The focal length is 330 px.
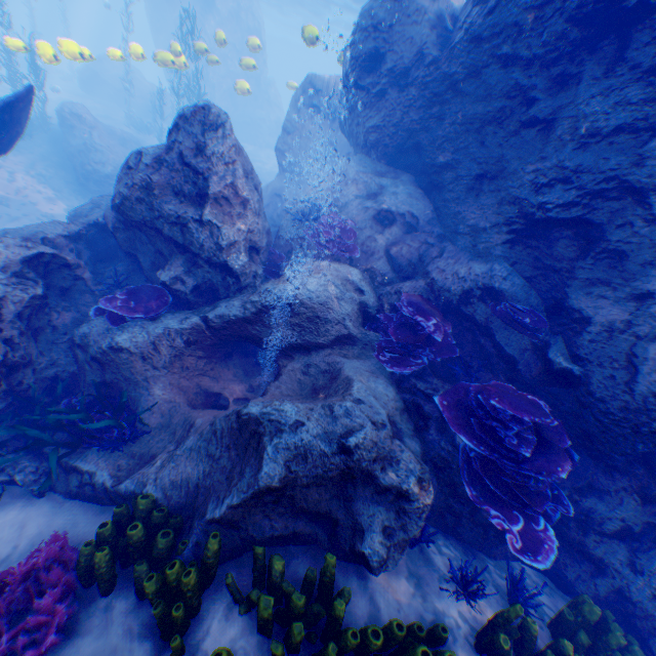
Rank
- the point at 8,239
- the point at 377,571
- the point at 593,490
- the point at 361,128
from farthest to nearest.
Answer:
the point at 361,128 → the point at 8,239 → the point at 593,490 → the point at 377,571

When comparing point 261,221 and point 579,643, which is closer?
point 579,643

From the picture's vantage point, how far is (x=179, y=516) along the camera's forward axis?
3.84 metres

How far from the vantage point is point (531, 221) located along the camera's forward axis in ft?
18.0

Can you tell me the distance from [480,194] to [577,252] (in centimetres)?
223

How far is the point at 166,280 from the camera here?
6.14 metres

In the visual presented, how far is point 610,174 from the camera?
4.75m

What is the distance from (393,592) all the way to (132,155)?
7620 mm

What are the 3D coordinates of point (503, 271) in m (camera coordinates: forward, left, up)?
(5.93, -3.18, 1.03)

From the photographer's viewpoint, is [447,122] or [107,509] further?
[447,122]

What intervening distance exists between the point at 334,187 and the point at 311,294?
166 inches

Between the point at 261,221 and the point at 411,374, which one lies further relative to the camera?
the point at 261,221

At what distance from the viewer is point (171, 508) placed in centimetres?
395

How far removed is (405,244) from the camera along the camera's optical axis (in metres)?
7.34

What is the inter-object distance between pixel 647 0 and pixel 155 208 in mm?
7574

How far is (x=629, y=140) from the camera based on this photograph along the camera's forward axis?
4.59m

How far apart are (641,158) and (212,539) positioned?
720 centimetres

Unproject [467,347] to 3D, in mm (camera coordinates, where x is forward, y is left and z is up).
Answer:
(6262, -2671, -382)

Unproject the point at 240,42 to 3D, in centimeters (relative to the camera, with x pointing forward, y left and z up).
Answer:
(3031, 810, 2638)

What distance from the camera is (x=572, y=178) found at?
200 inches

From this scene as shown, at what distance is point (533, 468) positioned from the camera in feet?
14.0

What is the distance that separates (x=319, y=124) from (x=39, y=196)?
1281 cm

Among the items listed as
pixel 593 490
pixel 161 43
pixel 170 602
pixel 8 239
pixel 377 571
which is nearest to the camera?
pixel 170 602
